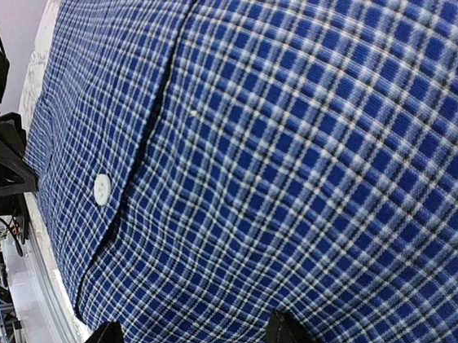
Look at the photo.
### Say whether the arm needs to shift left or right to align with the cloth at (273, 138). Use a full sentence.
In the photo, the cloth at (273, 138) is found to the right of the gripper.

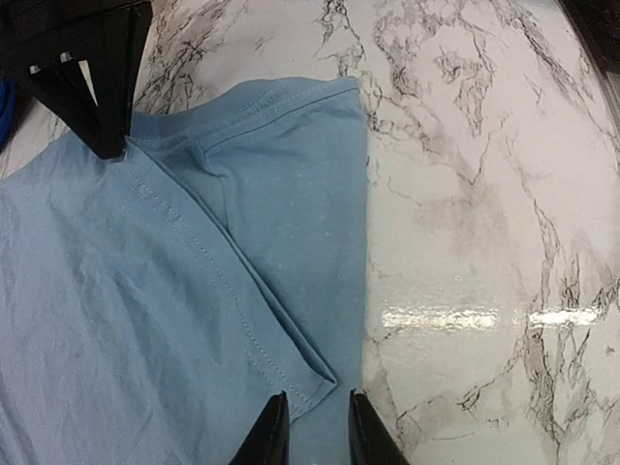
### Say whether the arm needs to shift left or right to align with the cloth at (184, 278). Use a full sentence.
In the photo, the cloth at (184, 278) is found to the left of the gripper.

